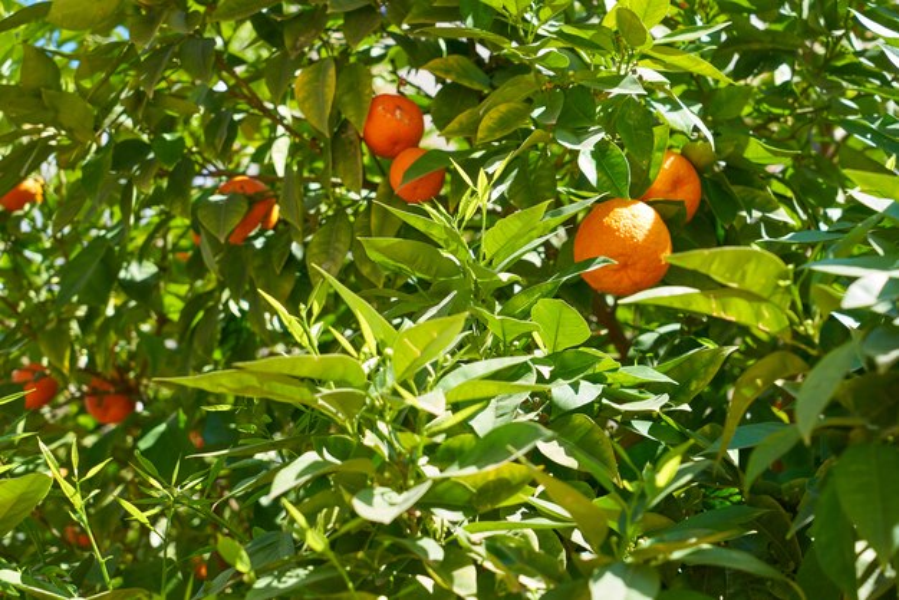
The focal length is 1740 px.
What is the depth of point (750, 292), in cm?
105.7
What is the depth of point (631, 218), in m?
1.378
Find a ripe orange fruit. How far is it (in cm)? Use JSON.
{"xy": [623, 246], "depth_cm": 136.3}
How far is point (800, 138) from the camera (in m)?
1.763
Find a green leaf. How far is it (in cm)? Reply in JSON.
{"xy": [718, 306], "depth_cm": 107.5}
